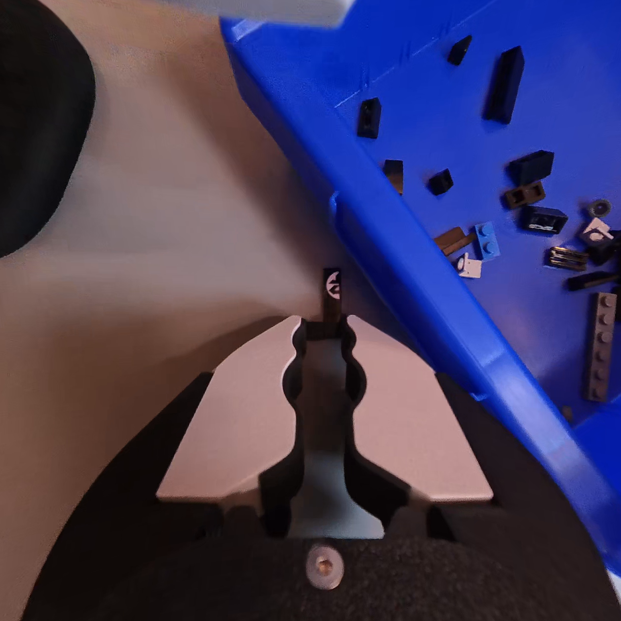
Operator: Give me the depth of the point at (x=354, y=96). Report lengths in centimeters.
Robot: 16.2
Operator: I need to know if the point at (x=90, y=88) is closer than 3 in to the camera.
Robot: no
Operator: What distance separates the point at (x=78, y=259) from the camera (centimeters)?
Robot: 15.4
